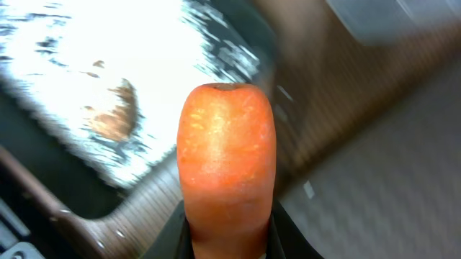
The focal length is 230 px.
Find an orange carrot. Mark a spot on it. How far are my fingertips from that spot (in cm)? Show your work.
Where the fingertips would meet: at (230, 212), depth ≈ 9.5 cm
Orange carrot: at (226, 132), depth ≈ 6.6 cm
Ahead = object depth - fingertip depth = 6.6 - 9.5 = -2.9 cm
Right of the fingertips ≈ -0.1 cm
Down from the fingertips ≈ -3.3 cm
Total distance = sqrt(ahead^2 + right^2 + down^2) = sqrt((-2.9)^2 + (-0.1)^2 + (-3.3)^2) = 4.4 cm
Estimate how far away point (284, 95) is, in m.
0.190
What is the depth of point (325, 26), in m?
0.182
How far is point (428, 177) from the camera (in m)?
0.199
